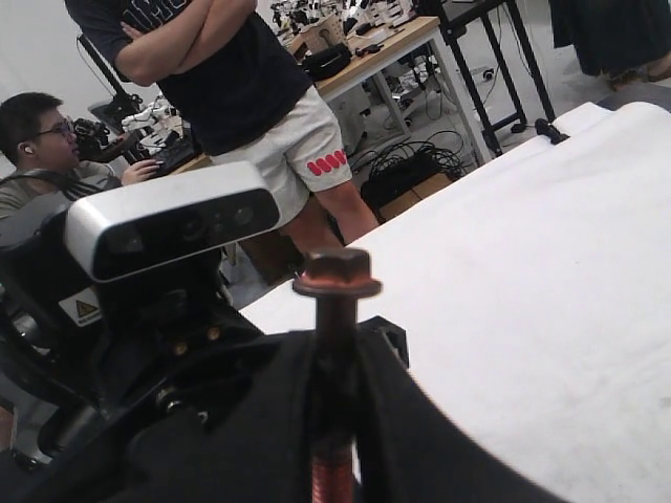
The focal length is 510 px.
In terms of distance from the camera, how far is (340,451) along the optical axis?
4.40 inches

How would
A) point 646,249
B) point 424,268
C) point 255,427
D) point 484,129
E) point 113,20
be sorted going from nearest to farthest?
point 255,427
point 646,249
point 424,268
point 113,20
point 484,129

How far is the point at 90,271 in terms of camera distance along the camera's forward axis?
0.17m

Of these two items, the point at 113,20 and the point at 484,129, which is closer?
the point at 113,20

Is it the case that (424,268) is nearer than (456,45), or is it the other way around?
(424,268)

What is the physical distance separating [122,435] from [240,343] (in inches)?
1.91

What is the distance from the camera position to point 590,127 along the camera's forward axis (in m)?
0.68

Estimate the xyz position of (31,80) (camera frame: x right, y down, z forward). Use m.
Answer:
(-1.957, -0.962, 3.346)

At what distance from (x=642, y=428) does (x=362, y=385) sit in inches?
13.46

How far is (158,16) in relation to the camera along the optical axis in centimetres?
119.3

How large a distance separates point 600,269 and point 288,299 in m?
0.40

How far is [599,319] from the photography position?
44.3 cm

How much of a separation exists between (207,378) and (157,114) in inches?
88.67

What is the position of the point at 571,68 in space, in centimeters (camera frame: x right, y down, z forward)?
(123.2, -83.6, 270.1)

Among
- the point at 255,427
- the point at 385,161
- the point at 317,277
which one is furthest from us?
the point at 385,161

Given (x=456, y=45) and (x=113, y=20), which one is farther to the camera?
(x=456, y=45)

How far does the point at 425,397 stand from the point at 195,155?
5.816ft

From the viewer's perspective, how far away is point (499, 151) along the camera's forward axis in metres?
2.15

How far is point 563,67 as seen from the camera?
2765mm

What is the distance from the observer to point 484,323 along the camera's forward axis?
1.652 feet

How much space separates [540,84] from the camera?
2124mm

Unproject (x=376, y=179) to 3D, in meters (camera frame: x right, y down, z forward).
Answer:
(0.182, -0.217, 2.254)

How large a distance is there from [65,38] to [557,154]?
3.48m
